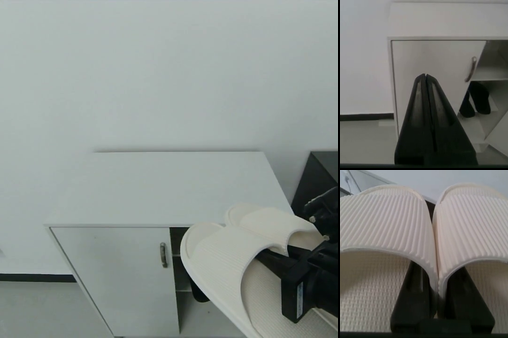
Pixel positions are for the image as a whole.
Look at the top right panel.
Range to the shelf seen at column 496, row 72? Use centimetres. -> 63.7 cm, roughly.
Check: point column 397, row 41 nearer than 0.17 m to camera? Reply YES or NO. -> NO
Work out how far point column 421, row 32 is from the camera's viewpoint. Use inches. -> Maybe 14.2 in.
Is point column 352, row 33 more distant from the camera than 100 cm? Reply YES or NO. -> NO
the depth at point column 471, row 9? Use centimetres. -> It's about 51.1 cm away.
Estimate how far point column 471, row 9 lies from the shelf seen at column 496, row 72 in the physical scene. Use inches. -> Just about 10.7 in.
